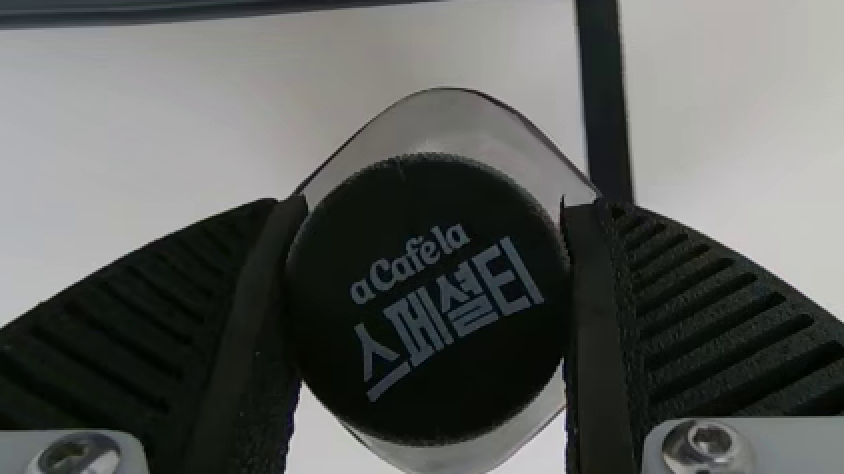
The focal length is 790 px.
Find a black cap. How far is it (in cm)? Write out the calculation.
Pixel: (427, 269)
Endpoints: (427, 155), (427, 443)
Apparent size = 443 − 155 = 288 px
Actual size ≈ 3.6 cm
Distance from the camera = focal length × actual size ÷ apparent size = 790 × 3.6 ÷ 288 = 9.9 cm
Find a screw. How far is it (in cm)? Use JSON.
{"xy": [77, 465], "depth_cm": 6.2}
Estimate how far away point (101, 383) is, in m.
0.078
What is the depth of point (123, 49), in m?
0.321
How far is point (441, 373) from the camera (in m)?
0.097
